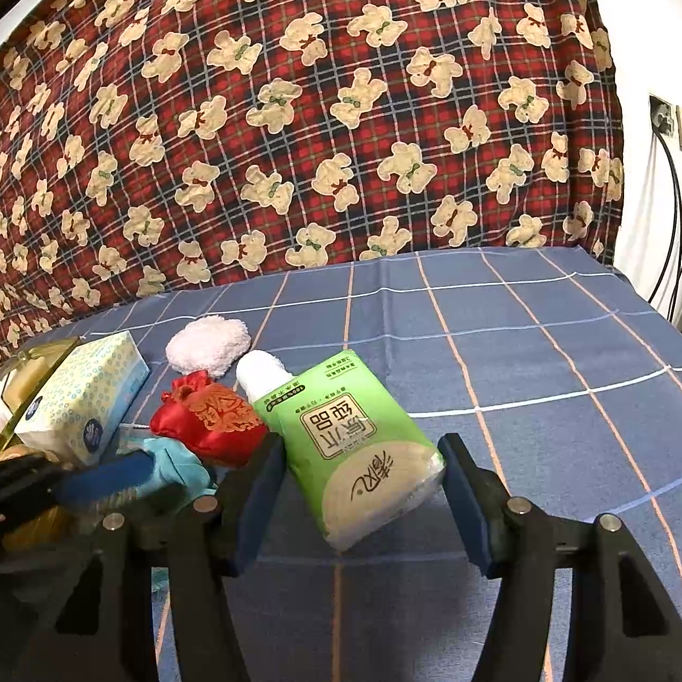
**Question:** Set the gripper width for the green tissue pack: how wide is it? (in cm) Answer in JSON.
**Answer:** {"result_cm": 4.7}

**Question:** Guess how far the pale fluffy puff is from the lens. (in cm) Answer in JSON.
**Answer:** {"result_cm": 26.0}

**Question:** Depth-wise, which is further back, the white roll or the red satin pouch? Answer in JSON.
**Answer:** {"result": "white roll"}

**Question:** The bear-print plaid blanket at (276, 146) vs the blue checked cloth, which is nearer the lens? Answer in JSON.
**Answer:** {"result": "blue checked cloth"}

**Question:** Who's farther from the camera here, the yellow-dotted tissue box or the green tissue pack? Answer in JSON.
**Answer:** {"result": "yellow-dotted tissue box"}

